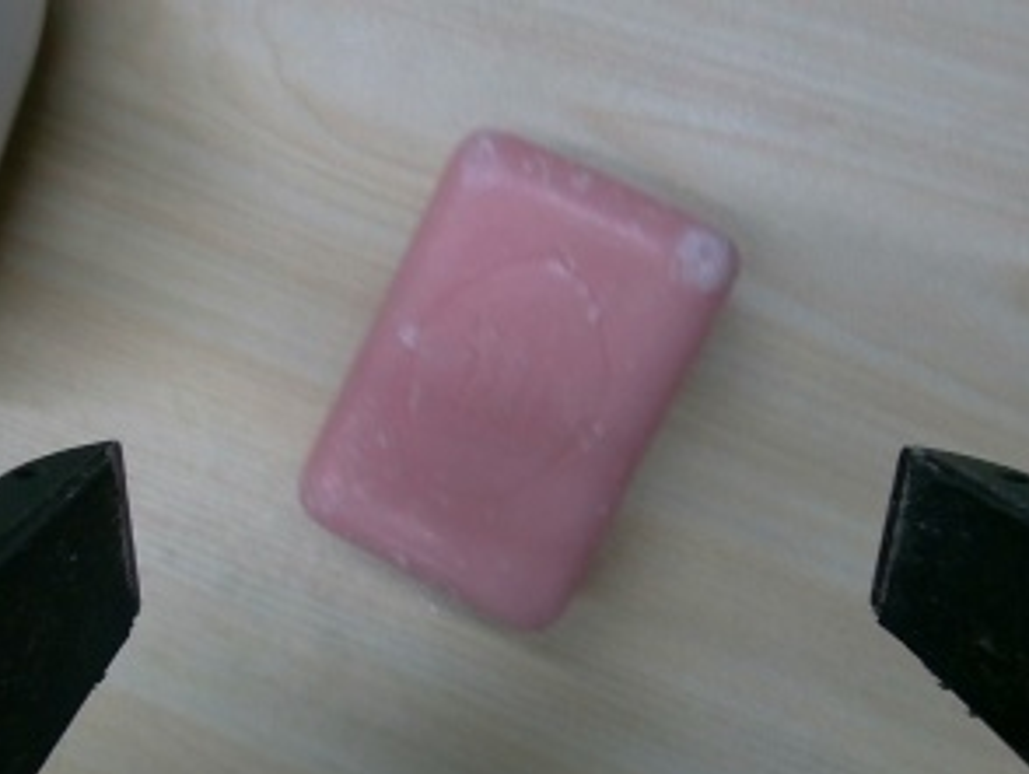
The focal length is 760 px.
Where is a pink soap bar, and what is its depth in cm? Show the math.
Position in the image: (561, 288)
Opposite edges: (417, 573), (612, 181)
Span in the image = √((612 − 417)² + (573 − 181)²) = 438 px
True span ≈ 7.6 cm
Depth = focal length × true span / span in the image = 760 × 7.6 / 438 = 13.2 cm
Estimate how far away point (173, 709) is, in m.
0.172
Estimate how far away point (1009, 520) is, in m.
0.072
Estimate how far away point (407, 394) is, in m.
0.132
